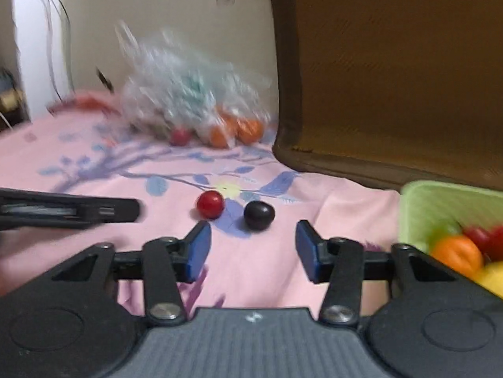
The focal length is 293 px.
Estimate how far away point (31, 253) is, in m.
0.198
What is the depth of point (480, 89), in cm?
26.3
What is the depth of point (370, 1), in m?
0.295
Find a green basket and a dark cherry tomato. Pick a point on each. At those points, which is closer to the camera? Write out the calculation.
Green basket: at (455, 203), depth ≈ 19.9 cm
Dark cherry tomato: at (258, 215), depth ≈ 23.7 cm
Comparison: 19.9 < 23.7
Closer to the camera: green basket
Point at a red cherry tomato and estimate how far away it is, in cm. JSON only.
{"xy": [210, 203], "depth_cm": 25.0}
